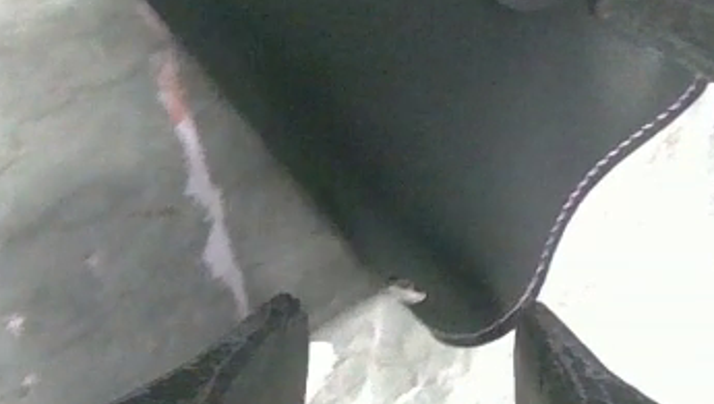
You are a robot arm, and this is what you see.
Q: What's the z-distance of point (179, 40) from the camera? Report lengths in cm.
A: 12.2
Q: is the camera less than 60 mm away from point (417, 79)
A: Nope.
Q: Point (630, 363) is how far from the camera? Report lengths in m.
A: 0.210
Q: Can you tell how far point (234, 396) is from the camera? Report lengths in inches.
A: 4.0
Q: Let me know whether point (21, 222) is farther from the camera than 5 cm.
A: Yep.
